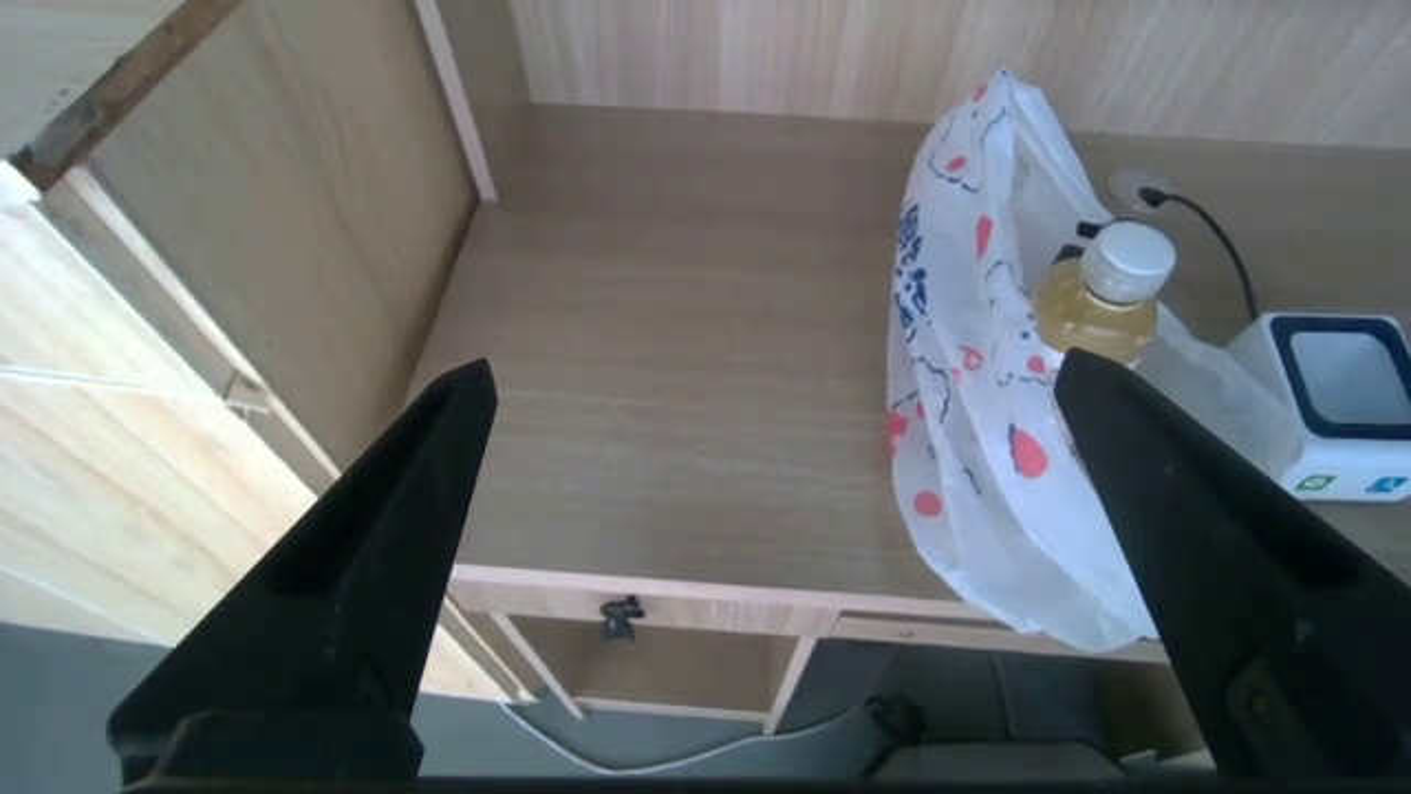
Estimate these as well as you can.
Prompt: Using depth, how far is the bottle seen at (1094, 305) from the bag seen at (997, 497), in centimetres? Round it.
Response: About 11 centimetres, straight-line.

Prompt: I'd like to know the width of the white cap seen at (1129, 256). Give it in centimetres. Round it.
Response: It's about 4 centimetres across.

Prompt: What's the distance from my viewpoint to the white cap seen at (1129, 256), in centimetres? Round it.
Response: Roughly 34 centimetres.

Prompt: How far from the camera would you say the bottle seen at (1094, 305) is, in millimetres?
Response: Estimated at 359 millimetres.

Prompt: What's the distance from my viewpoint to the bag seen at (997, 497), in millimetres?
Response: About 398 millimetres.

